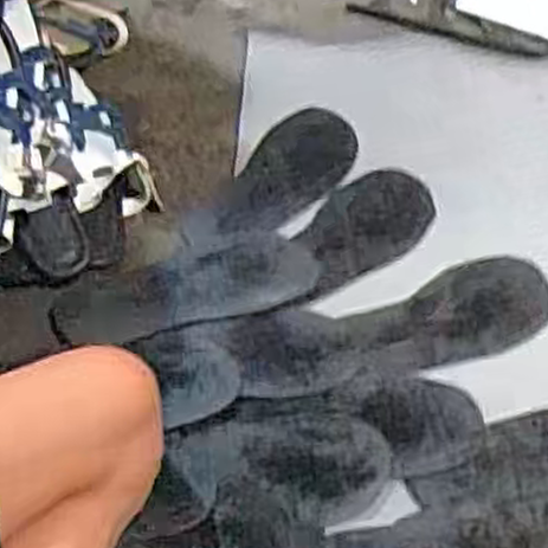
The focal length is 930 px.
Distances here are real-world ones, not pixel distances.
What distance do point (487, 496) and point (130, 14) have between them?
2.356ft

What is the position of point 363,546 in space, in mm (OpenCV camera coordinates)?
(71, 218, 751)

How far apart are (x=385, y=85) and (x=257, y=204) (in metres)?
0.25

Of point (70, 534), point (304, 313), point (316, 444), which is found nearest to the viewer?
point (70, 534)

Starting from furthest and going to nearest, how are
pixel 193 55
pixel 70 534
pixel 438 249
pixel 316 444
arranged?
pixel 193 55 > pixel 438 249 > pixel 316 444 > pixel 70 534

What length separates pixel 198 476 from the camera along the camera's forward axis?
30.49 inches

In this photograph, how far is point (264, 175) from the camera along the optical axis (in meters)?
1.01

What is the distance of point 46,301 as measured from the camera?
2.788ft

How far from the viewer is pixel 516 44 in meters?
1.22

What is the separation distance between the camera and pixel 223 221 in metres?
0.96

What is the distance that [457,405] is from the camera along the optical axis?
86.0 centimetres

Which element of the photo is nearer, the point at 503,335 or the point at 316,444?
the point at 316,444

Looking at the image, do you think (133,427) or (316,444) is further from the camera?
(316,444)

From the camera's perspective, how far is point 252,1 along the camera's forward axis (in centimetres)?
120.1

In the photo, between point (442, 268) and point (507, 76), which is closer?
point (442, 268)

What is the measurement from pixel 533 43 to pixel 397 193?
1.137 ft

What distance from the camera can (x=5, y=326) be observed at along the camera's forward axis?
2.710ft

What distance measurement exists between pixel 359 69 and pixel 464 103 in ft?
0.43

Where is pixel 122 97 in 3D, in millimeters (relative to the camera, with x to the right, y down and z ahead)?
(-173, -201, 1054)

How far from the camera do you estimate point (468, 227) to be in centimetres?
99.7

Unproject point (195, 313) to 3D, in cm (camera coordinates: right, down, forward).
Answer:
(-7.4, 3.7, 87.3)

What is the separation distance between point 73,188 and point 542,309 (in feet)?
1.55

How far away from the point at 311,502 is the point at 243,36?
630 millimetres
